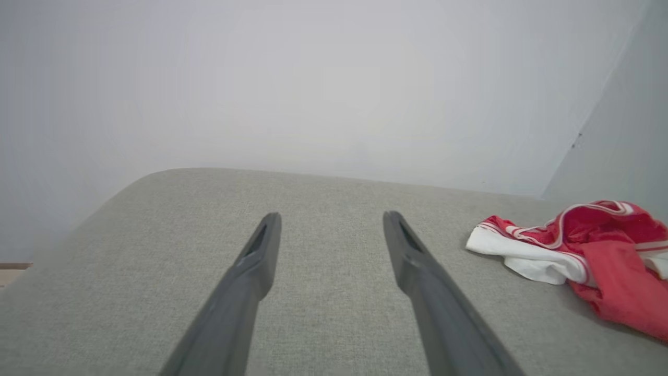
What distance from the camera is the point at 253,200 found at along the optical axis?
38.7 cm

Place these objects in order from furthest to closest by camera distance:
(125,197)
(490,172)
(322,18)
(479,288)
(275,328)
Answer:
(490,172) → (322,18) → (125,197) → (479,288) → (275,328)

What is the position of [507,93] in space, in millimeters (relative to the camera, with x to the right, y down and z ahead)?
(410, -201, 588)

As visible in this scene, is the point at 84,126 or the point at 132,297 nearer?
the point at 132,297

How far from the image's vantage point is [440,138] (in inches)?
24.47

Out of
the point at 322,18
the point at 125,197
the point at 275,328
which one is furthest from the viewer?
the point at 322,18

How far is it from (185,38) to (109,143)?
29.4cm

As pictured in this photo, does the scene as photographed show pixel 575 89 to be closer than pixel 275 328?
No

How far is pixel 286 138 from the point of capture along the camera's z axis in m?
0.591

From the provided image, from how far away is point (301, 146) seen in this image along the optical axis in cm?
60.2

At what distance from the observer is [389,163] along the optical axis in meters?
0.638

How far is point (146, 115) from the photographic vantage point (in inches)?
21.32

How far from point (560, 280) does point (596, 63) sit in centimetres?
60.6

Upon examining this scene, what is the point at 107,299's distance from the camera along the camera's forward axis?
0.761ft

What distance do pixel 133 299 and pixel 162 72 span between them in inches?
17.97

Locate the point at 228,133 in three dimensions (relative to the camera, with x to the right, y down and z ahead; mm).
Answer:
(-230, -104, 575)

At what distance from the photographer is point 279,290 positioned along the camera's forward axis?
0.822 feet

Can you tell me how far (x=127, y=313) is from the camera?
0.726 ft

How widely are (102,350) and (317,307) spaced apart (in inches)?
6.93

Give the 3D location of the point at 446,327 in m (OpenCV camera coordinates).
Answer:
(0.028, 0.035, 0.061)

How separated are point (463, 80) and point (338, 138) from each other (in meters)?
0.305

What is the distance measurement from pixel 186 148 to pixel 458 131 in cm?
64.0
